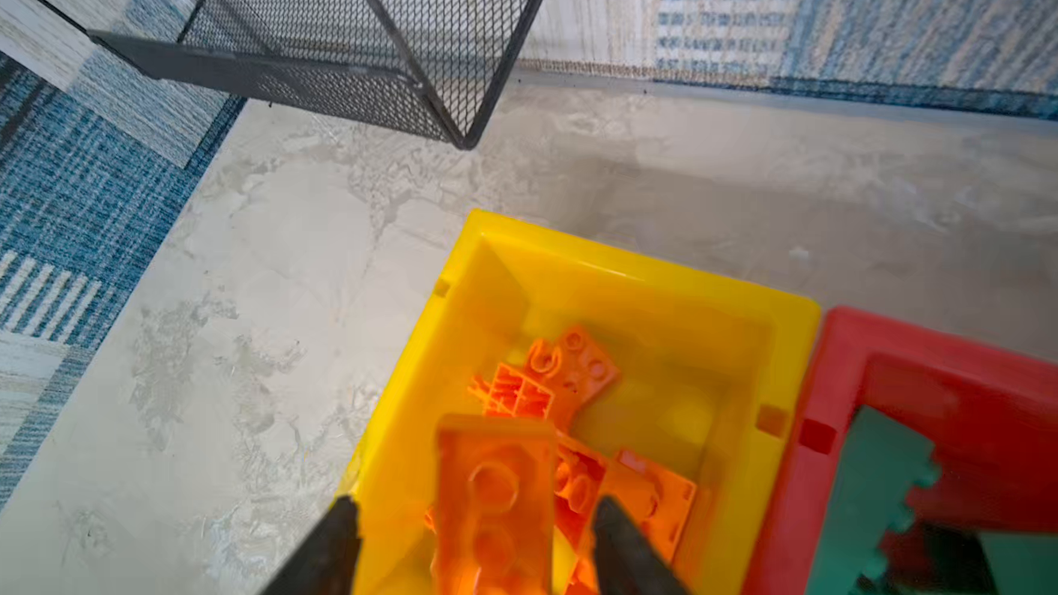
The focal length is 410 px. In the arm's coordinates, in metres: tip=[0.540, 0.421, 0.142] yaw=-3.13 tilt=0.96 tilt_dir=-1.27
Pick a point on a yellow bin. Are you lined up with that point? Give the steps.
Yellow bin: at (707, 339)
Going straight down, the gripper lands at: (470, 530)
Offset right in the picture ≈ 0.068 m
Offset up in the picture ≈ 0.054 m
Picture right, in the arm's axes = (cos(yaw), sin(yaw)) = (cos(-3.13), sin(-3.13)) = (-1.000, -0.012)
Picture up, in the arm's axes = (-sin(yaw), cos(yaw)) = (0.012, -1.000)
Move = offset right × picture right + offset up × picture up = 0.068 × (-1.000, -0.012) + 0.054 × (0.012, -1.000) = (-0.067, -0.055) m
Target = tip + move = (0.540, 0.421) + (-0.067, -0.055) = (0.473, 0.366) m
Distance to move = √((-0.067)² + (-0.055)²) = 0.087 m
Lined up (within 0.02 m)? 0.087 ≥ 0.02, so no
